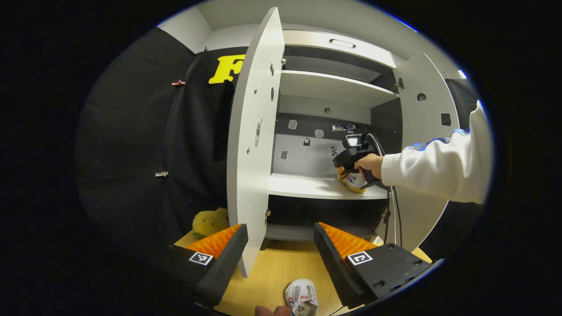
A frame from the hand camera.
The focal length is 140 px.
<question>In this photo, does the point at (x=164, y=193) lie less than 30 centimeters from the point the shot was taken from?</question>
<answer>No</answer>
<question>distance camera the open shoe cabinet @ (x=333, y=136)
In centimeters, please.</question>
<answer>The open shoe cabinet @ (x=333, y=136) appears at a camera distance of 65.0 centimeters.</answer>
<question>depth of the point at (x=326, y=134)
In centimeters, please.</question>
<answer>The point at (x=326, y=134) lies at roughly 65.1 centimeters from the camera.</answer>
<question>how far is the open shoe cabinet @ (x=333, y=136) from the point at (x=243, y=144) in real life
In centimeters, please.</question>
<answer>The distance from the point at (x=243, y=144) to the open shoe cabinet @ (x=333, y=136) is 57.6 centimeters.</answer>
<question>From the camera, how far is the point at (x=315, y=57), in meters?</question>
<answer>The camera sees the point at (x=315, y=57) at a depth of 0.447 meters.</answer>
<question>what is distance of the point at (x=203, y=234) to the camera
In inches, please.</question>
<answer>Seen from the camera, the point at (x=203, y=234) lies at a depth of 17.0 inches.</answer>
